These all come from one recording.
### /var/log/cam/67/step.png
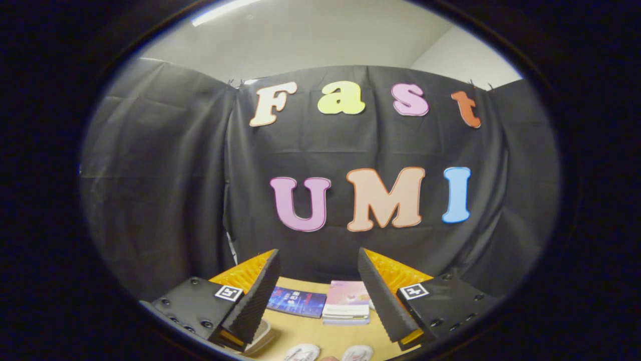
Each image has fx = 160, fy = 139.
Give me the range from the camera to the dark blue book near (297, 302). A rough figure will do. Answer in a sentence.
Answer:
The camera sees the dark blue book near (297, 302) at a depth of 50 cm.
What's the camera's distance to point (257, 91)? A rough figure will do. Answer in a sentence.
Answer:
From the lens, point (257, 91) is about 80 cm away.
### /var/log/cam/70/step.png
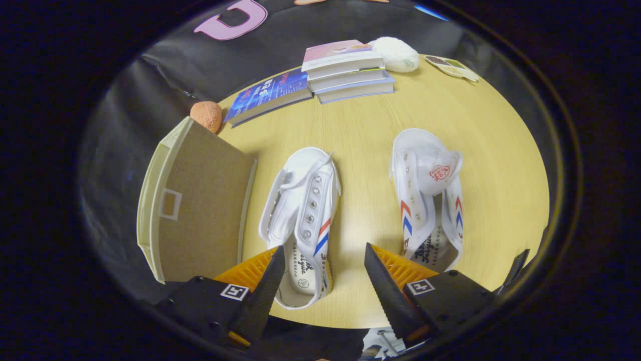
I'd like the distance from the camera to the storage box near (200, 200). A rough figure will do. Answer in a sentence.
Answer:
The camera sees the storage box near (200, 200) at a depth of 19 cm.
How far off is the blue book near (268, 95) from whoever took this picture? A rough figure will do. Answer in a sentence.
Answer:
From where the picture was taken, the blue book near (268, 95) is about 35 cm away.
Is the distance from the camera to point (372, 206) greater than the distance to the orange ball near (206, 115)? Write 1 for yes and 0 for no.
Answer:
0
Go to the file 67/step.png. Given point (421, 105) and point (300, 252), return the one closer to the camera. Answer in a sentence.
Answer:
The nearer to the camera, of point (421, 105) and point (300, 252), is point (421, 105).
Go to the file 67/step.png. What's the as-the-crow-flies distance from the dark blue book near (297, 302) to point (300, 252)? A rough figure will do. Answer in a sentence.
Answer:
The segment joining the dark blue book near (297, 302) and point (300, 252) has a length of 33 cm.
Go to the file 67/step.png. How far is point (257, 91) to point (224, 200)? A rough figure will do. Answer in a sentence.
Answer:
A string stretched from point (257, 91) to point (224, 200) would measure 81 cm.
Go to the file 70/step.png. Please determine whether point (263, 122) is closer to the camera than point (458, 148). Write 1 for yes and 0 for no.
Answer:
0
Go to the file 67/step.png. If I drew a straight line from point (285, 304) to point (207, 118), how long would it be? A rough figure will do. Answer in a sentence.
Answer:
The Euclidean distance from point (285, 304) to point (207, 118) measures 116 cm.
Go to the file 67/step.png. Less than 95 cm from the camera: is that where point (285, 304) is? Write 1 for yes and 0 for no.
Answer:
1
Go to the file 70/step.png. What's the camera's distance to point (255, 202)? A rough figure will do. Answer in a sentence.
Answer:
The depth of point (255, 202) is 30 cm.
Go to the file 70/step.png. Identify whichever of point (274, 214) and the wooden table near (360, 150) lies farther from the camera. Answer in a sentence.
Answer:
Of point (274, 214) and the wooden table near (360, 150), the one farther from the camera is the wooden table near (360, 150).
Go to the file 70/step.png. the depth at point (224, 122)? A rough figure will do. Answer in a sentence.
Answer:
The distance from the camera to point (224, 122) is 37 cm.
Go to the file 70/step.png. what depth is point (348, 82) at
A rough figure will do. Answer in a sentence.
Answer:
The depth of point (348, 82) is 27 cm.
